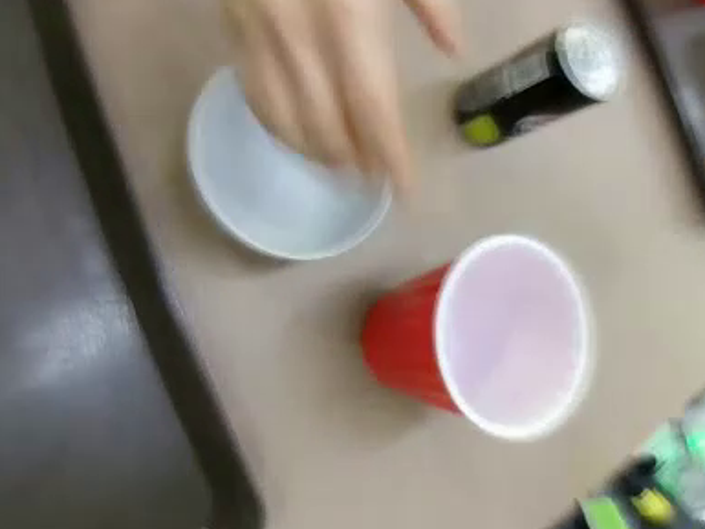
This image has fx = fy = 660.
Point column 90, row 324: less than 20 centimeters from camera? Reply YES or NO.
NO

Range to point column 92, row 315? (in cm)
I'd say 31.6 centimeters.

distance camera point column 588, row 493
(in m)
About 0.462 meters.

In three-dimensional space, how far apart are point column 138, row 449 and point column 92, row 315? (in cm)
Estimated: 7.2 centimeters.

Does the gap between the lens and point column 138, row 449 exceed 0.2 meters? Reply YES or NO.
YES

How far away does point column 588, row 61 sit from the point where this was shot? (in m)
Approximately 0.337 meters.

